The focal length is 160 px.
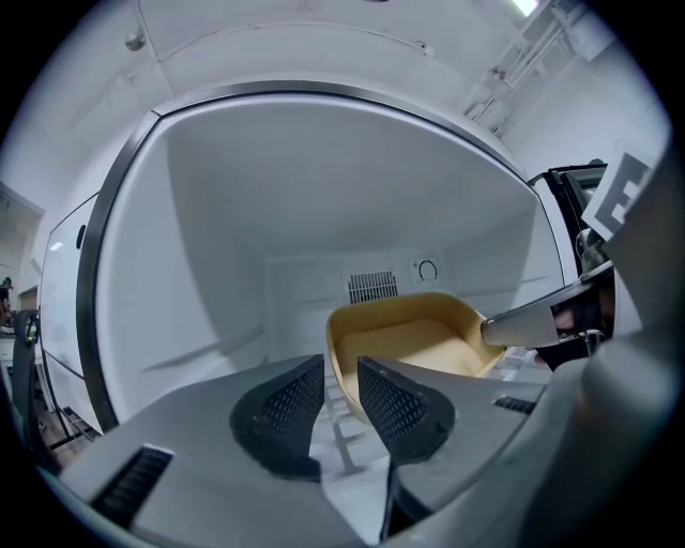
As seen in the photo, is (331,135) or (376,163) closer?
(331,135)

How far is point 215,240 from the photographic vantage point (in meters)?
0.098

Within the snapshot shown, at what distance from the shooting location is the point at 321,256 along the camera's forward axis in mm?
249

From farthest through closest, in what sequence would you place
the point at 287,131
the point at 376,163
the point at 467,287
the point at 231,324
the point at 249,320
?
the point at 467,287, the point at 249,320, the point at 231,324, the point at 376,163, the point at 287,131

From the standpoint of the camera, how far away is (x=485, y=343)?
0.135m

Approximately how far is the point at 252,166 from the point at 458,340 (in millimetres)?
242

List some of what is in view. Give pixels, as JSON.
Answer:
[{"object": "container", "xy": [416, 343]}]

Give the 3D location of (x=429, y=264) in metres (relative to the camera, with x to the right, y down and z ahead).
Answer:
(0.171, -0.018, 0.295)

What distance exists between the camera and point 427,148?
7.8cm

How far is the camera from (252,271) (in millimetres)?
173

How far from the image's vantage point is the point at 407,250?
0.929 feet

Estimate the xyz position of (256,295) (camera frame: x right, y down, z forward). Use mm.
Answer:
(-105, 27, 182)

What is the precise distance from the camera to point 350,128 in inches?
2.58

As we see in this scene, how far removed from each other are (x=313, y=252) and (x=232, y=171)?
16.2 centimetres

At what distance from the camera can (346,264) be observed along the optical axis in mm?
259

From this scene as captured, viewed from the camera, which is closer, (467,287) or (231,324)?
(231,324)

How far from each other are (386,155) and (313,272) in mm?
190

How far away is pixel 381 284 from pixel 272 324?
0.182m
